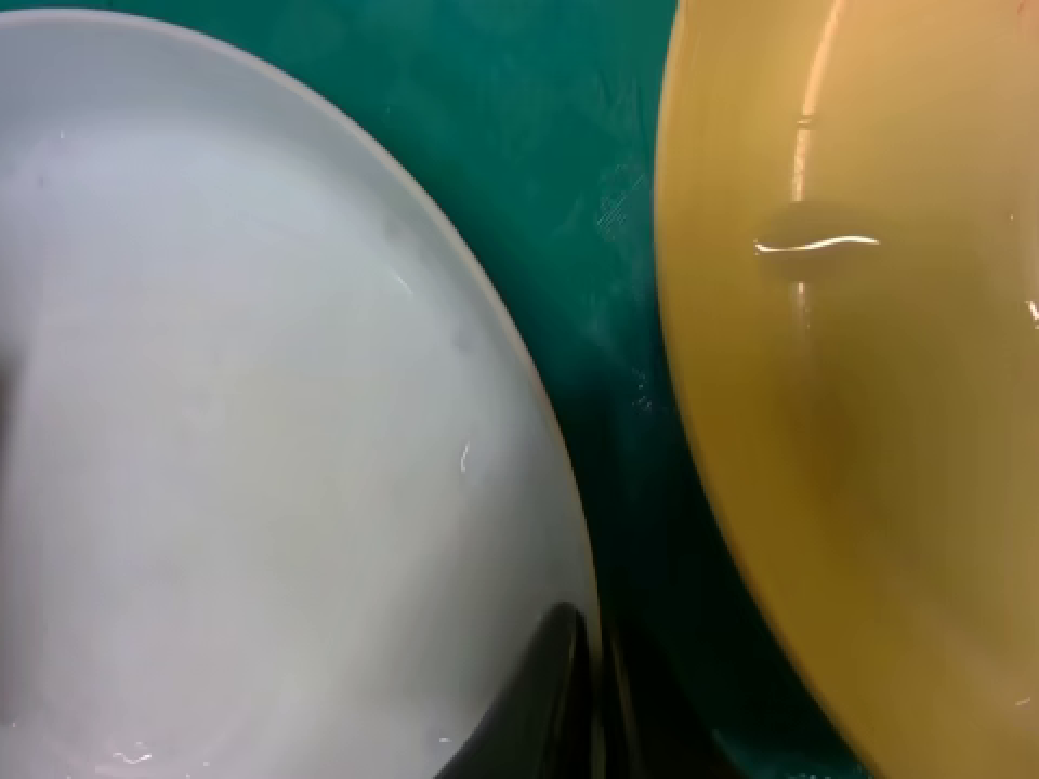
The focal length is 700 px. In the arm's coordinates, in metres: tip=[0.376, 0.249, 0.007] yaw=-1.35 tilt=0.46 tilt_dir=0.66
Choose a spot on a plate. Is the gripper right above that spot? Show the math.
Plate: at (282, 552)
Spot straight below the gripper: (596, 633)
Gap right in the picture ≈ -0.050 m
Gap up in the picture ≈ 0.008 m
Picture right, in the arm's axes = (cos(yaw), sin(yaw)) = (cos(-1.35), sin(-1.35)) = (0.219, -0.976)
Picture up, in the arm's axes = (-sin(yaw), cos(yaw)) = (0.976, 0.219)
Move = gap right × picture right + gap up × picture up = -0.050 × (0.219, -0.976) + 0.008 × (0.976, 0.219) = (-0.003, 0.051) m
Target = tip + move = (0.376, 0.249) + (-0.003, 0.051) = (0.373, 0.300) m
Length of the move = √((-0.003)² + 0.051²) = 0.051 m
Lined up (within 0.02 m)? 0.051 ≥ 0.02, so no
